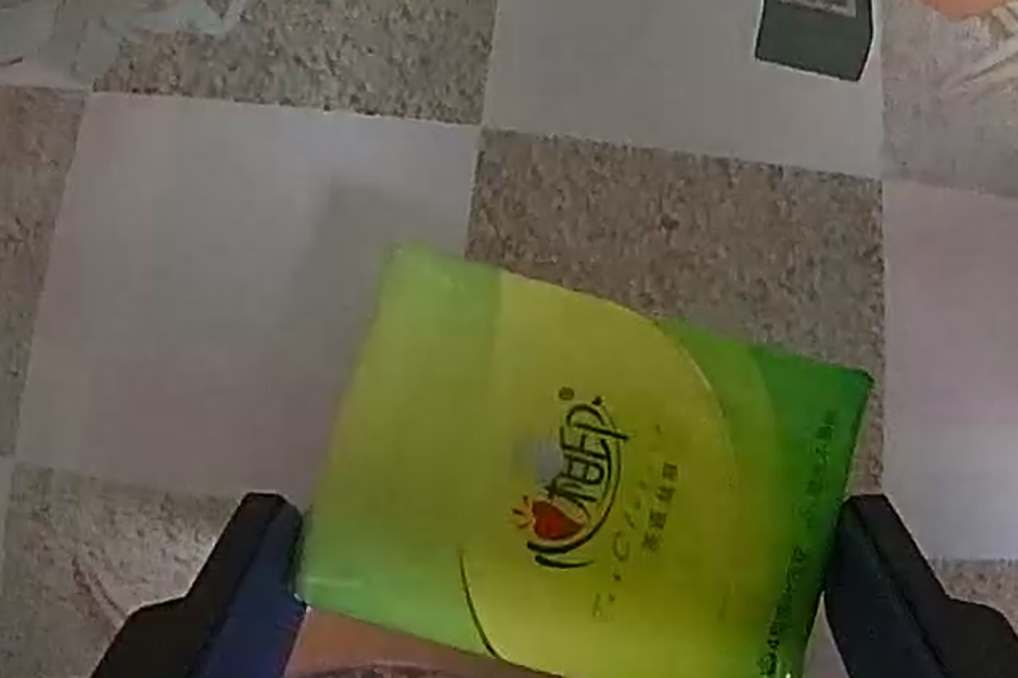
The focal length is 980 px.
[request] In this image, is the green tissue pack near column 587, row 480 narrower than 100mm? (yes/no)
[reply] Yes
[request] Could you estimate how far the green tissue pack near column 587, row 480 is from the camera? No need to be exact.
[reply] 112mm
